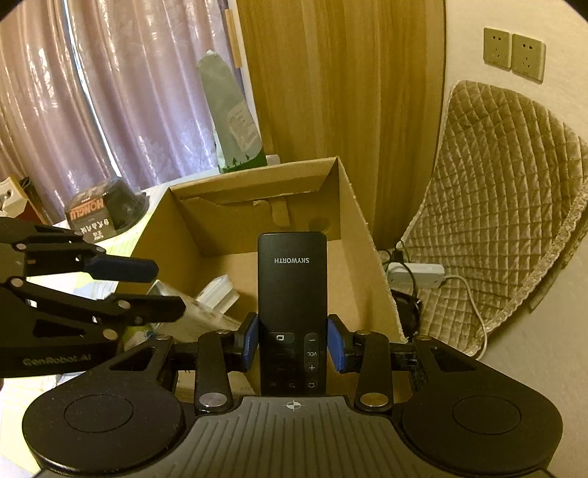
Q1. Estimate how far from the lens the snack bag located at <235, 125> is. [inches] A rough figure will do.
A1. The depth of the snack bag located at <235, 125> is 15 inches.

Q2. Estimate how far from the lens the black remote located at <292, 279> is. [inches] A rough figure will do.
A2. The depth of the black remote located at <292, 279> is 5 inches.

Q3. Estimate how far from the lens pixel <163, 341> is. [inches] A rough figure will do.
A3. The depth of pixel <163, 341> is 3 inches.

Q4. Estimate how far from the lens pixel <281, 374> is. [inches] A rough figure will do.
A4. The depth of pixel <281, 374> is 5 inches.

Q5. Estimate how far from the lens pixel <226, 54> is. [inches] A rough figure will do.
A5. The depth of pixel <226, 54> is 40 inches.

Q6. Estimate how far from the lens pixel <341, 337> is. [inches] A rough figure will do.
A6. The depth of pixel <341, 337> is 4 inches.

